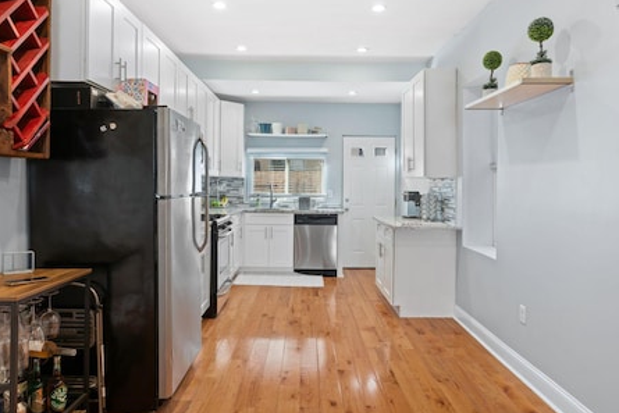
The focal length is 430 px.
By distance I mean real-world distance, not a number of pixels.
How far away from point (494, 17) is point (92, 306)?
11.5 ft

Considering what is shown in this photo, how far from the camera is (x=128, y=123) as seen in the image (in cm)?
232

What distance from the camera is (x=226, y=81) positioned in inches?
204

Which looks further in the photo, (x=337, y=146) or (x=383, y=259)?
(x=337, y=146)

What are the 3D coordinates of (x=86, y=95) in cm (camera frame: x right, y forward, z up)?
(-125, 237, 63)

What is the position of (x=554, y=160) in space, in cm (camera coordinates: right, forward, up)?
(145, 253, 28)

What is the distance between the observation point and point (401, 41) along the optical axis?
4.38 metres

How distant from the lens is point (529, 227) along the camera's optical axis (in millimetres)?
2826

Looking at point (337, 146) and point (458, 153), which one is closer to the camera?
point (458, 153)

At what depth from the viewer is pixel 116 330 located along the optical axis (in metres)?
2.39

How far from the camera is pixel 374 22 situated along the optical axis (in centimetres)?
388

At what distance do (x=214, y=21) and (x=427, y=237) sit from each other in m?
2.86

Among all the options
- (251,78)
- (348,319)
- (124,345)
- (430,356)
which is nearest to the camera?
(124,345)

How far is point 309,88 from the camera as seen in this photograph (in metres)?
5.55

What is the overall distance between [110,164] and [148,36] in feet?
4.91

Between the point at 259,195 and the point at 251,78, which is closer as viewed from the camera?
the point at 251,78

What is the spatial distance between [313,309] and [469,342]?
5.03ft

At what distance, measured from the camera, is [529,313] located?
2830mm

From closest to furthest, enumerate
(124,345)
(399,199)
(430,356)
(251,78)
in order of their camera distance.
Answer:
(124,345) < (430,356) < (251,78) < (399,199)

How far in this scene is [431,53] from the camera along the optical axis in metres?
4.81

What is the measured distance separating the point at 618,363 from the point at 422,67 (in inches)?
155

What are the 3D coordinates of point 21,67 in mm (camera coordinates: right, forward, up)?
(-1394, 2027, 676)

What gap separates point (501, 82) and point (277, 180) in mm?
4006
